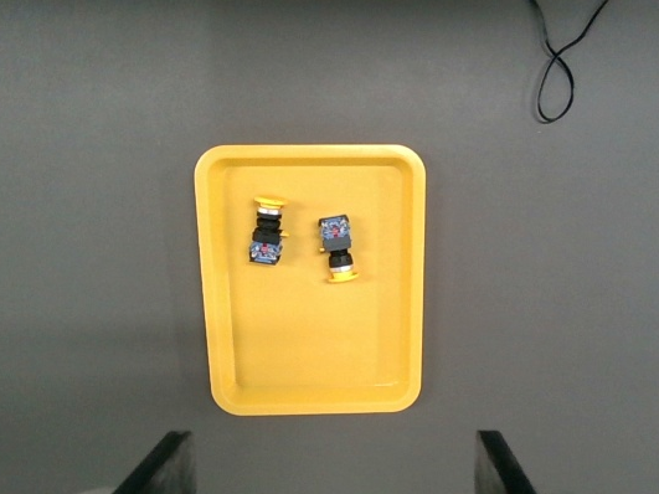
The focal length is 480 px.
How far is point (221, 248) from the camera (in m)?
0.585
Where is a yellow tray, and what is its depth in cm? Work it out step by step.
Position in the image: (299, 344)
Edge pixels: (310, 145), (310, 412)
Span in the image = 412 − 145 = 267 px
Real span ≈ 33.4 cm
Distance from the camera = focal length × real span / span in the image = 480 × 33.4 / 267 = 60.0 cm
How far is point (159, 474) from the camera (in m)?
0.126
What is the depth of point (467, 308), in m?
0.624
